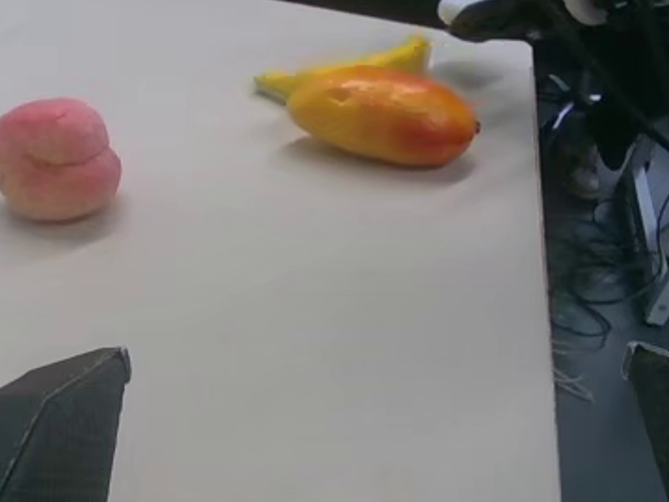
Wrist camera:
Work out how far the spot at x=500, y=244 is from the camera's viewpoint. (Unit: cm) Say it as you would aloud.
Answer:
thirty-eight centimetres
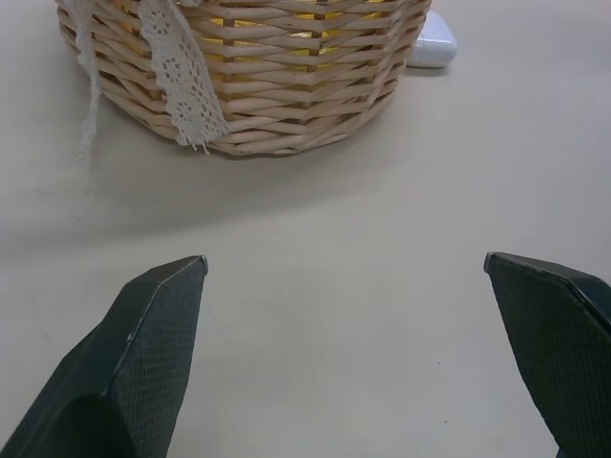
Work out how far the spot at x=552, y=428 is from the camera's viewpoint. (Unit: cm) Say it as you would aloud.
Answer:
seven centimetres
